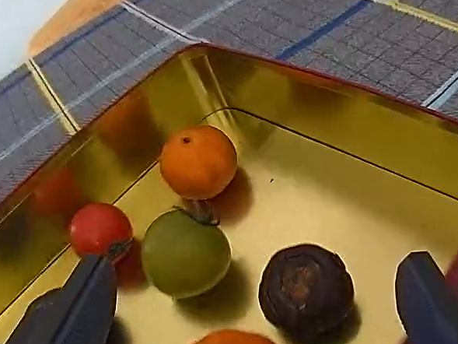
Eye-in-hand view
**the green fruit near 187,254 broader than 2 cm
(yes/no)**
yes

